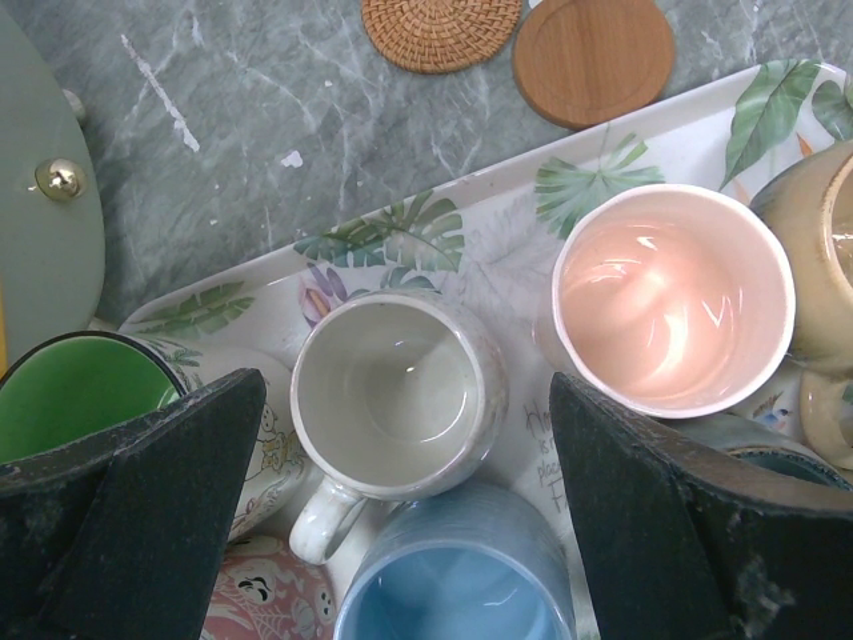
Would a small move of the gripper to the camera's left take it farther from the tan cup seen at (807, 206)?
Yes
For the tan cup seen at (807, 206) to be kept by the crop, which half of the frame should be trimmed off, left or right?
Left
